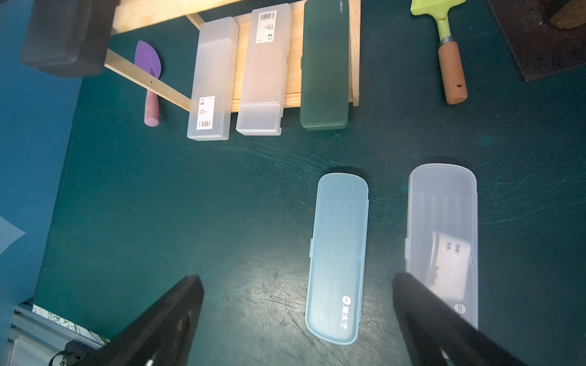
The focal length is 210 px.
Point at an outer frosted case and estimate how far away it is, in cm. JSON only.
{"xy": [211, 85], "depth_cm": 36.3}
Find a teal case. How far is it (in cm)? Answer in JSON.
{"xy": [338, 256], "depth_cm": 29.4}
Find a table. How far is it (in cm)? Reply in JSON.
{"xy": [158, 206], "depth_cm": 41.7}
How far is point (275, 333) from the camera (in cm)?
31.6
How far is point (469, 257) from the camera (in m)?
0.25
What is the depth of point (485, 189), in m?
0.27
